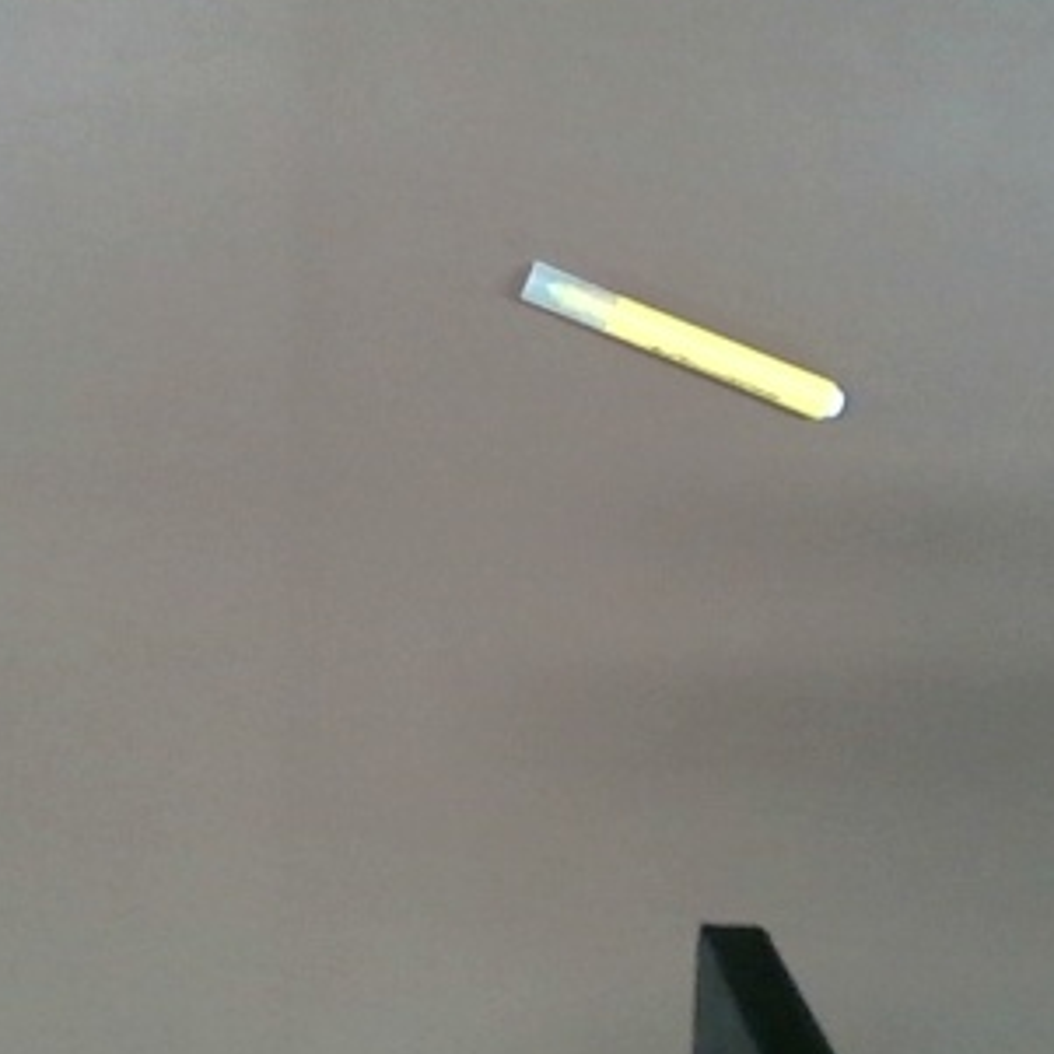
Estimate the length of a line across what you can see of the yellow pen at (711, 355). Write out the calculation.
Physical size ≈ 13.2 cm
Opposite edges: (527, 280), (841, 408)
Size in the image = √((841 - 527)² + (408 - 280)²) = 339 px
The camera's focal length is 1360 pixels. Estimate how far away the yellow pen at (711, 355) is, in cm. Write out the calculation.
Depth = focal length · physical size / size in the image = 1360 · 13.2 / 339 = 53.0 cm
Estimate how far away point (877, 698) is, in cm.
55.8
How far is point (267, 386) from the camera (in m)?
0.538
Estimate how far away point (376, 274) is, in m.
0.529
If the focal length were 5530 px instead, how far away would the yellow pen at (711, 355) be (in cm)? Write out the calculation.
Depth = focal length · physical size / size in the image = 5530 · 13.2 / 339 = 215.3 cm
